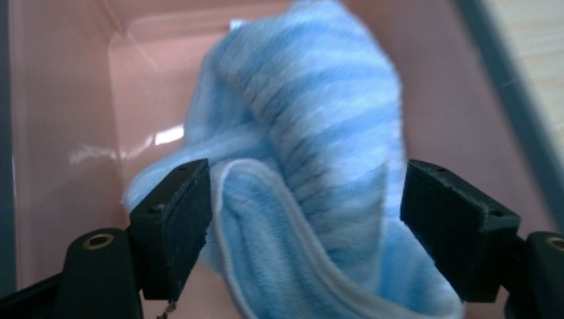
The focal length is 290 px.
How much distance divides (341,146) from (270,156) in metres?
0.035

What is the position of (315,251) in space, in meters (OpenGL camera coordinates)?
(0.013, -0.037, -0.115)

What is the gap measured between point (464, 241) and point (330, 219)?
61 millimetres

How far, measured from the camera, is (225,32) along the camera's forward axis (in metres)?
0.208

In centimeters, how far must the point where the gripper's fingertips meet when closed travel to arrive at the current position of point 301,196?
2.0

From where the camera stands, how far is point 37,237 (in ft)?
0.342

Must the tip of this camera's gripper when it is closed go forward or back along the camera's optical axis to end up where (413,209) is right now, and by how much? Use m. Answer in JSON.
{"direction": "back", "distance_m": 0.023}

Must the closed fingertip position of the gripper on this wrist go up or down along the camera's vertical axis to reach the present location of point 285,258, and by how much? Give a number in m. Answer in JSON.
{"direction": "down", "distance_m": 0.035}

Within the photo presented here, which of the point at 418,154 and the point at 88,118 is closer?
the point at 88,118

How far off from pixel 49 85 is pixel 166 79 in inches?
3.01

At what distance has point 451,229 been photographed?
0.246 feet

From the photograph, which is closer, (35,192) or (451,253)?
(451,253)

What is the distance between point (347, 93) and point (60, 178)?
0.425 ft

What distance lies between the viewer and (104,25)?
0.608 ft

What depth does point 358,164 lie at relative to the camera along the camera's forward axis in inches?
5.05

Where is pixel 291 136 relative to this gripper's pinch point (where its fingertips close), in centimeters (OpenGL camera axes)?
(-0.5, 1.8, -1.8)

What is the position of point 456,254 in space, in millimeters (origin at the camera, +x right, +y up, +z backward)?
(45, -24, -73)

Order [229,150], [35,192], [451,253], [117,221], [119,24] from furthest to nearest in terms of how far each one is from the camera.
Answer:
1. [119,24]
2. [117,221]
3. [229,150]
4. [35,192]
5. [451,253]

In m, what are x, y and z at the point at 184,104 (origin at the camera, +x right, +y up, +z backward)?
(-0.065, 0.037, -0.191)

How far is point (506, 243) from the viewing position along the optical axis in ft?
0.216

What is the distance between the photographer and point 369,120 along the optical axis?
0.133 m

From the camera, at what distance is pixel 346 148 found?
129 millimetres

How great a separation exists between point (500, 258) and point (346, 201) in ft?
0.207

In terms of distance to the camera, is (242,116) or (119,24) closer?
(242,116)

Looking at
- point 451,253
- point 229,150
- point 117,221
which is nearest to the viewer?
point 451,253

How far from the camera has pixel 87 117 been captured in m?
0.150

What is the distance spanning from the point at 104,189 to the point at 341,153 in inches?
4.96
